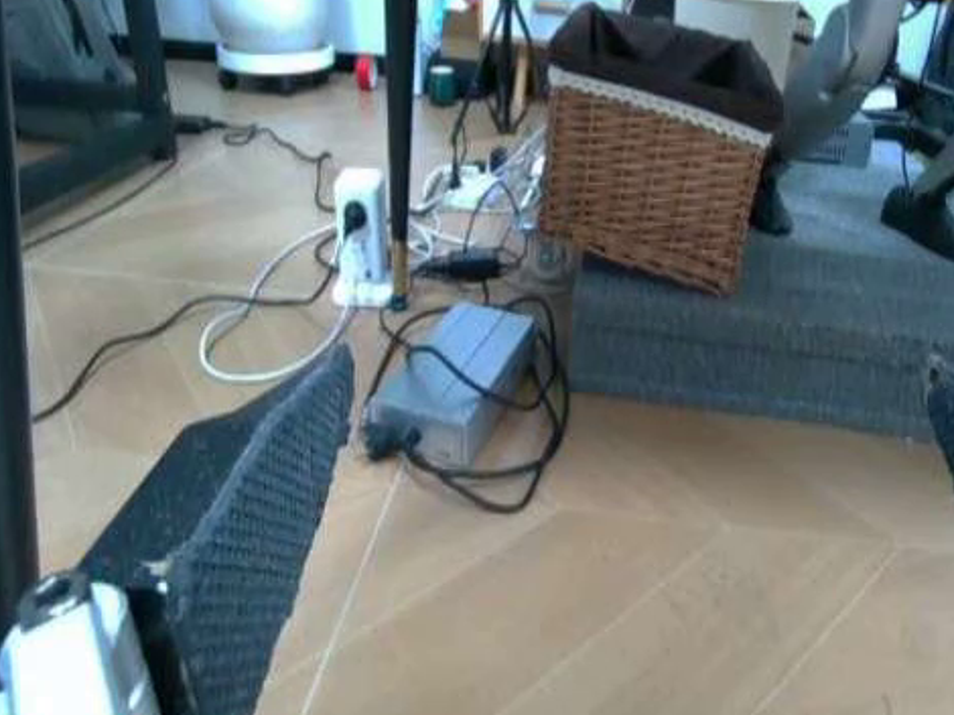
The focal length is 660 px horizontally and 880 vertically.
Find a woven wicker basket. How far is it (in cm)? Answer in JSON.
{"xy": [650, 181], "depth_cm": 89.6}
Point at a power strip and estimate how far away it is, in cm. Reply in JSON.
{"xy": [488, 344], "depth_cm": 92.6}
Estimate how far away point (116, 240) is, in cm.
124.2
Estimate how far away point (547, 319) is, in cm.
109.3
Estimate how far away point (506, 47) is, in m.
1.98
